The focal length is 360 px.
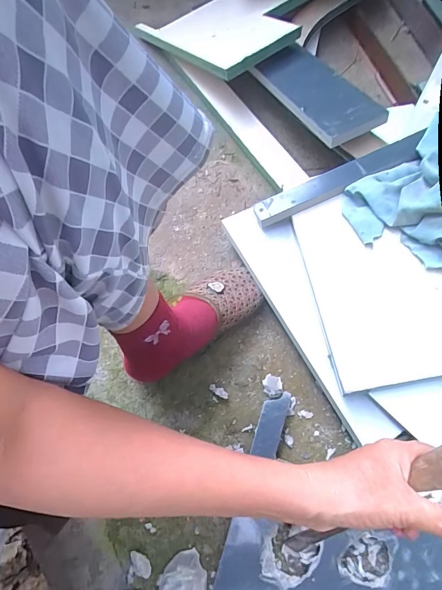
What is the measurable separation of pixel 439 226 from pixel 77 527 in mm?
551

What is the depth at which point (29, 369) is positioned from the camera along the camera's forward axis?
240mm

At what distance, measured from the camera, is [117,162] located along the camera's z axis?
0.239m

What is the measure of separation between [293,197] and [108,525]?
475 millimetres

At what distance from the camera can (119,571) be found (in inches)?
15.92

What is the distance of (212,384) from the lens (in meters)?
0.479

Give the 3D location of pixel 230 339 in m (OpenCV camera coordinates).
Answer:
(0.013, 0.062, 0.505)

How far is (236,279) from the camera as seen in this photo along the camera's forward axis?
50.9 cm

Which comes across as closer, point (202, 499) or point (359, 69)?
point (202, 499)

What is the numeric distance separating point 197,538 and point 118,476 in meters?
0.259

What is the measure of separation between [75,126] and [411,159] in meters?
0.478

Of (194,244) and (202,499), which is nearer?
(202,499)

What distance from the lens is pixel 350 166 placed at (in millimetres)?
506

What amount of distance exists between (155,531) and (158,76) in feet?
1.508

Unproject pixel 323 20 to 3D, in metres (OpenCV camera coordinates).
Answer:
(0.215, -0.578, 0.761)

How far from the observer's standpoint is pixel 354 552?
402mm

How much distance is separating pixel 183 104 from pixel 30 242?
6.10 inches

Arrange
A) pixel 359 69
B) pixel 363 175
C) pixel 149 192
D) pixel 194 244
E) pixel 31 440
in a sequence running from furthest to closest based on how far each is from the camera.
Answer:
pixel 359 69
pixel 194 244
pixel 363 175
pixel 149 192
pixel 31 440

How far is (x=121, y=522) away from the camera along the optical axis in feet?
1.404

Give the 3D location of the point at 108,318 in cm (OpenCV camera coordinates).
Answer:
(-10.0, 2.1, 31.9)

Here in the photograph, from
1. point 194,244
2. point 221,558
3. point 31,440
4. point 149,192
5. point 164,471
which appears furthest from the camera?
point 194,244

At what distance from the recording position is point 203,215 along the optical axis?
0.598 meters

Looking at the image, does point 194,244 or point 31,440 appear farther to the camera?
point 194,244
